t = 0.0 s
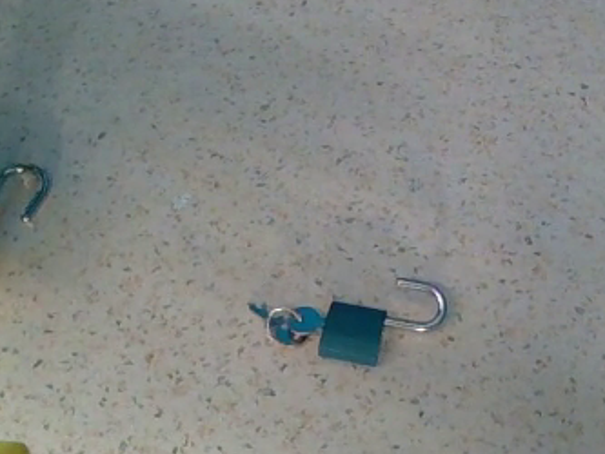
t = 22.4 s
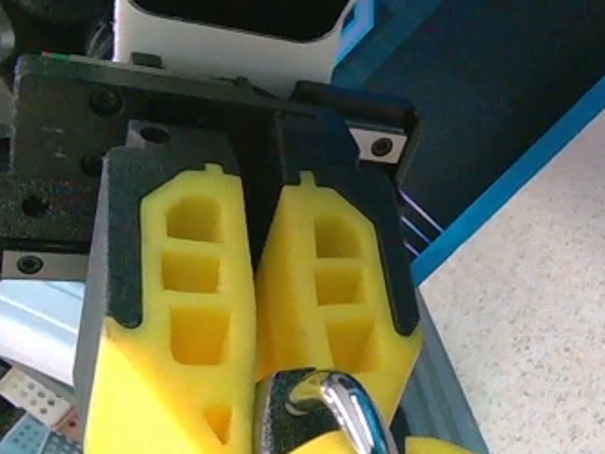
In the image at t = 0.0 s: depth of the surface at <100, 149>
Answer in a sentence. The surface at <100, 149> sits 0.376 metres from the camera.
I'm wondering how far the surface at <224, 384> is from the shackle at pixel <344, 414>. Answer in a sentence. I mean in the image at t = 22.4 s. The actual distance between the shackle at pixel <344, 414> and the surface at <224, 384> is close to 0.032 metres.
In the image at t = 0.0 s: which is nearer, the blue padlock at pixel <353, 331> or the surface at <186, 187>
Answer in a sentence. Of the surface at <186, 187> and the blue padlock at pixel <353, 331>, the one nearer the lens is the blue padlock at pixel <353, 331>.
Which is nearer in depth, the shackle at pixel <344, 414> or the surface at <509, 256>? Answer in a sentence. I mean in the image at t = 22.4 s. Between the shackle at pixel <344, 414> and the surface at <509, 256>, the one more in the foreground is the shackle at pixel <344, 414>.
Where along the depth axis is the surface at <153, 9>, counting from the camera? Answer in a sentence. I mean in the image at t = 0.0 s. The surface at <153, 9> sits 0.433 metres from the camera.
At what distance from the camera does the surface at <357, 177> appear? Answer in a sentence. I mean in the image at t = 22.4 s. The camera sees the surface at <357, 177> at a depth of 0.153 metres.
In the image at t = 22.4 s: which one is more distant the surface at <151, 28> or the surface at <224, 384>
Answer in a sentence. Out of the surface at <151, 28> and the surface at <224, 384>, the one further from the camera is the surface at <151, 28>.
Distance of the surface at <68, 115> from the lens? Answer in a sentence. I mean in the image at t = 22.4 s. The z-distance from the camera to the surface at <68, 115> is 0.148 metres.
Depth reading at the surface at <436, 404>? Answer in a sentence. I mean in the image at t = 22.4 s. The camera sees the surface at <436, 404> at a depth of 0.534 metres.
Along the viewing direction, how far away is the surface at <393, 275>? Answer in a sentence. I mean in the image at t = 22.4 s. From where the picture was taken, the surface at <393, 275> is about 0.142 metres away.
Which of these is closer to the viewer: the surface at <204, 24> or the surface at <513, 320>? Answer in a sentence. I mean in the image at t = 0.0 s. Weighing the surface at <204, 24> against the surface at <513, 320> for camera distance, the nearer is the surface at <513, 320>.
